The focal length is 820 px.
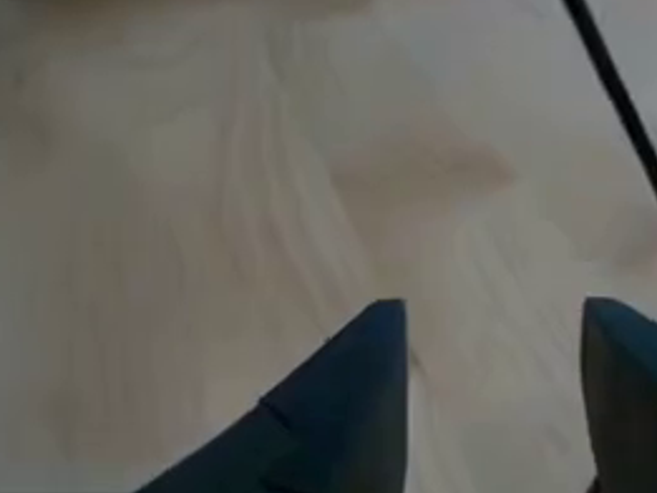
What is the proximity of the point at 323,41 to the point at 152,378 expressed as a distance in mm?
129

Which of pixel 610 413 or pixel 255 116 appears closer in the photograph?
pixel 610 413

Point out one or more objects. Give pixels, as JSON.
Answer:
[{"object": "cord", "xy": [600, 69]}]

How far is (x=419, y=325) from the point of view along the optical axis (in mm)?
177

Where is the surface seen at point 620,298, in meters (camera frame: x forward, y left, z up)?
(0.172, -0.063, -0.011)

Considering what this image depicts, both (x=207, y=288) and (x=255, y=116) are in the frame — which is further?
(x=255, y=116)

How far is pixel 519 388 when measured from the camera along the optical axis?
0.16 metres

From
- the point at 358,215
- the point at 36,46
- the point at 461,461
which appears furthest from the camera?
the point at 36,46

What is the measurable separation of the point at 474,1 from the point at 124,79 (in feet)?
0.38

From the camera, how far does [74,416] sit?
177mm

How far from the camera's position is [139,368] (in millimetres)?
182

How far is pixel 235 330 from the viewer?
18.5 centimetres

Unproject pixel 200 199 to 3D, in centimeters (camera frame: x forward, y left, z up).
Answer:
(21.7, 3.3, 1.2)

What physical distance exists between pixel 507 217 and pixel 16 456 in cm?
11.7

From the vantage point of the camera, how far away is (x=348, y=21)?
0.27 meters

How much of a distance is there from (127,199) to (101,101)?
49 millimetres

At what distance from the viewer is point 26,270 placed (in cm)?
20.9

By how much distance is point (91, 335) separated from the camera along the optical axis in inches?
7.52
